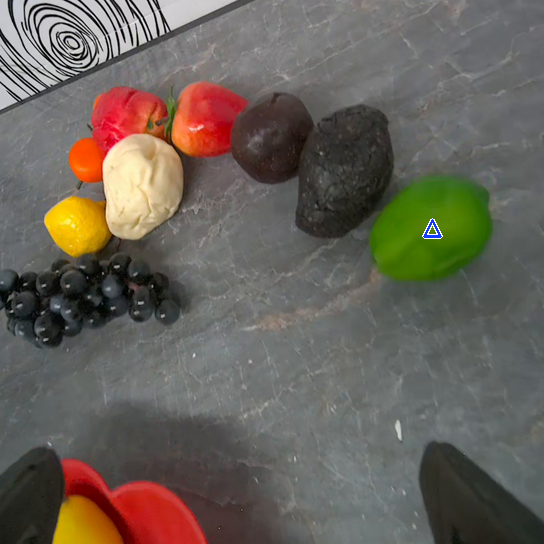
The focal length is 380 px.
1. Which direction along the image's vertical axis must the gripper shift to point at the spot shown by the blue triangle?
up
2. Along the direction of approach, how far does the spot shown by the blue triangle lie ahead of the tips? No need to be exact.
approximately 0.12m
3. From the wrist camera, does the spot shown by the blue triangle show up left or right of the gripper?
right
